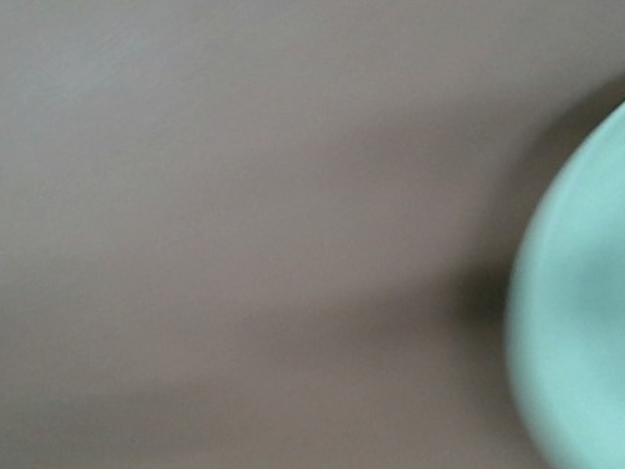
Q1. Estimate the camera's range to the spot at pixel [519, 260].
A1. about 29.8 cm

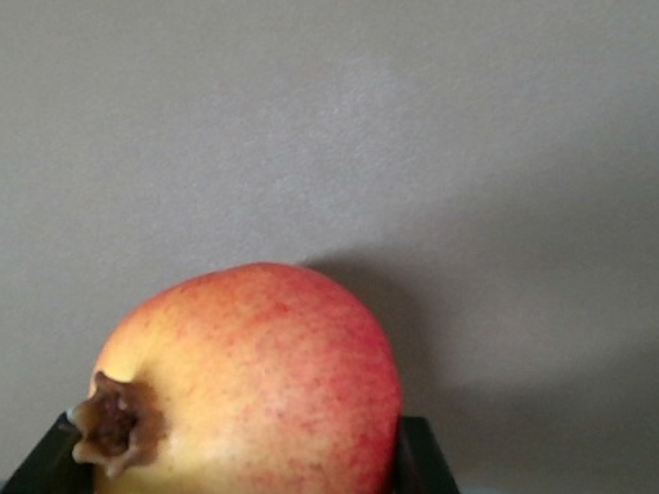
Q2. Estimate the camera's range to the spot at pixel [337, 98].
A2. about 18.9 cm

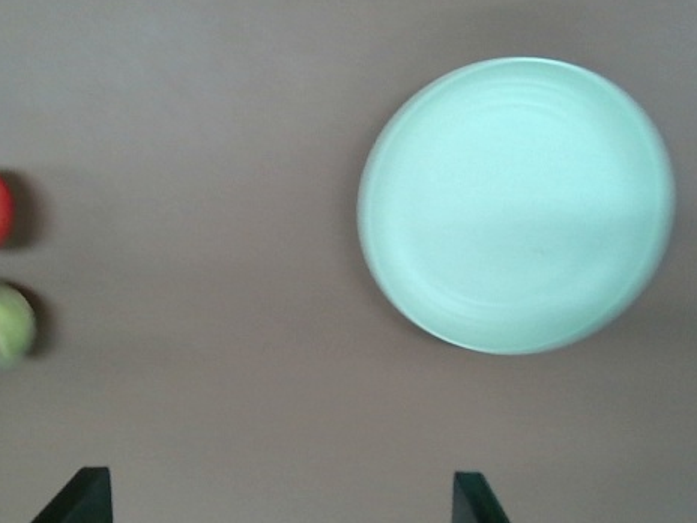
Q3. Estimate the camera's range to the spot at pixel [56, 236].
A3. about 50.6 cm

